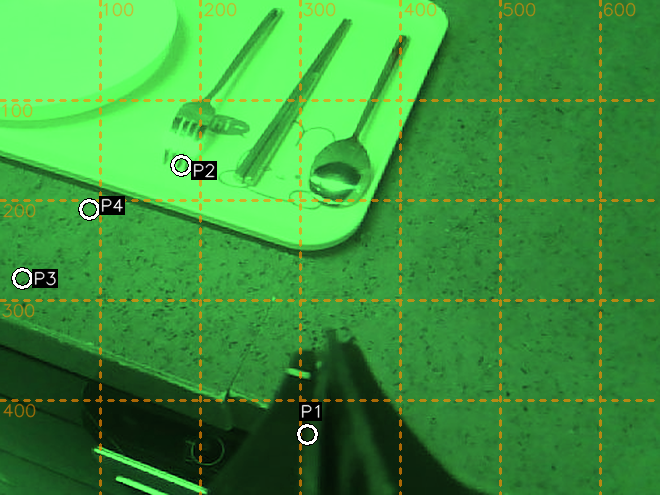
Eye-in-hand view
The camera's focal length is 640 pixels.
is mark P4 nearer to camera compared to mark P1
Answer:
No
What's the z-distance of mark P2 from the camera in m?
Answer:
Approximately 0.403 m
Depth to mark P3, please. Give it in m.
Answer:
Approximately 0.348 m
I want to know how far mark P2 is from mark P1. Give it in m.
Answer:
Approximately 0.340 m
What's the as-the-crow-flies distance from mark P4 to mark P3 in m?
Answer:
Approximately 0.055 m
